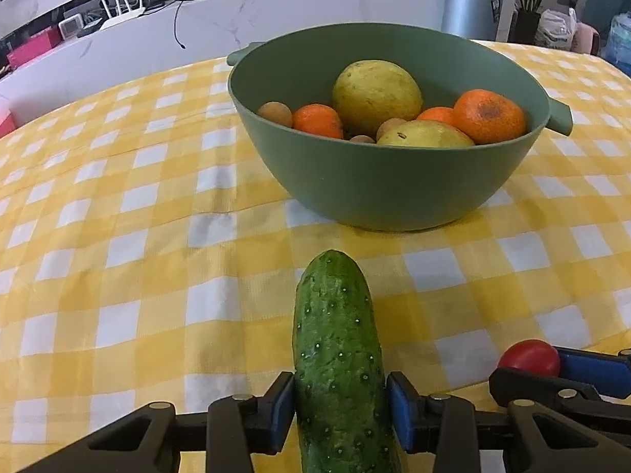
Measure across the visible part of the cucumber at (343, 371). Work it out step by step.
True size ≈ 3.3 cm
Endpoints: (294, 380), (383, 364)
Size in pixels = √((383 - 294)² + (380 - 364)²) = 90 px
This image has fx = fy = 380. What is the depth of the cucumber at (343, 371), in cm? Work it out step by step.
Distance from the camera = focal length · true size / size in pixels = 380 · 3.3 / 90 = 13.9 cm
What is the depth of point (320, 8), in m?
1.263
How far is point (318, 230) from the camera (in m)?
0.228
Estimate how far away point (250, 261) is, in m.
0.215
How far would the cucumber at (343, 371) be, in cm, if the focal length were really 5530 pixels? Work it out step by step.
Distance from the camera = focal length · true size / size in pixels = 5530 · 3.3 / 90 = 202.8 cm
